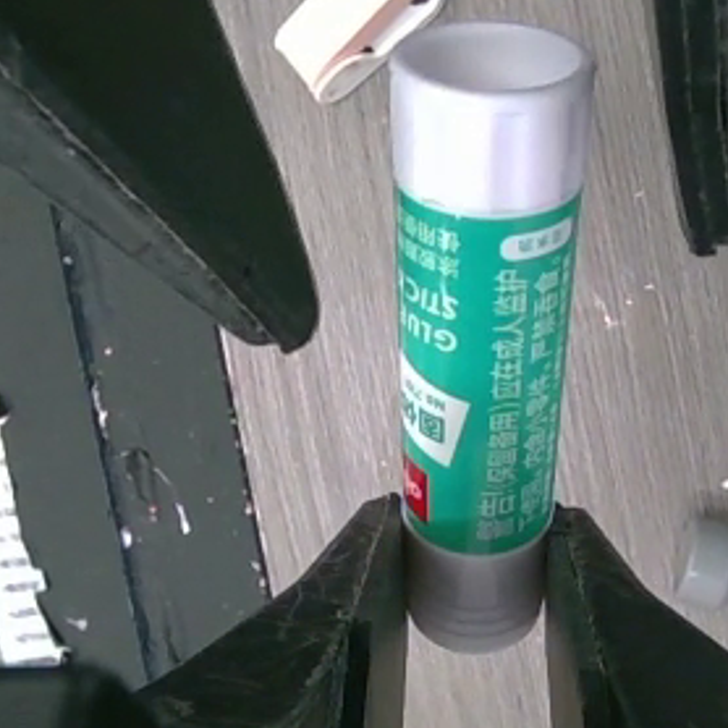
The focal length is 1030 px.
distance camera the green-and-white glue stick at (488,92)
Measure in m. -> 0.091m
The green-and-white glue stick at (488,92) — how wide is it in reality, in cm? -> 1.8cm
